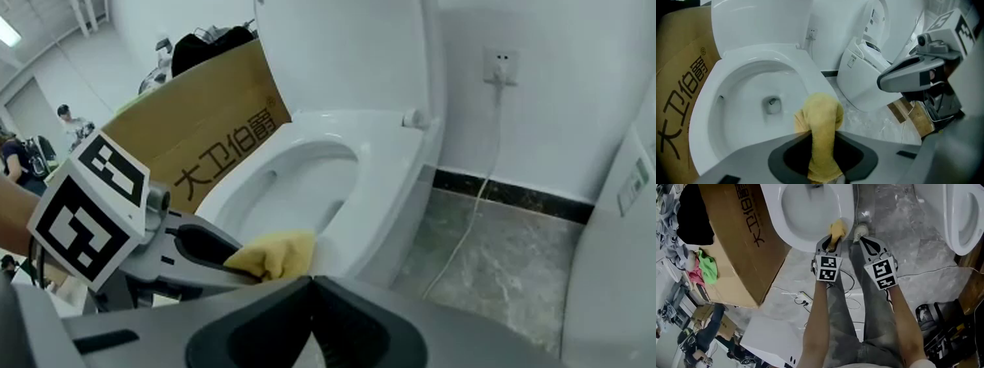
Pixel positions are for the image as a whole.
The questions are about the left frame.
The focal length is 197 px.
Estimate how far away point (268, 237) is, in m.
0.19
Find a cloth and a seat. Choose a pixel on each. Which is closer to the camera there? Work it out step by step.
Cloth: pixel (271, 253), depth: about 16.8 cm
Seat: pixel (379, 146), depth: about 29.8 cm
Compare the depths: 16.8 < 29.8
Closer to the camera: cloth
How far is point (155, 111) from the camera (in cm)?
35.5
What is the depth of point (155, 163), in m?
0.38
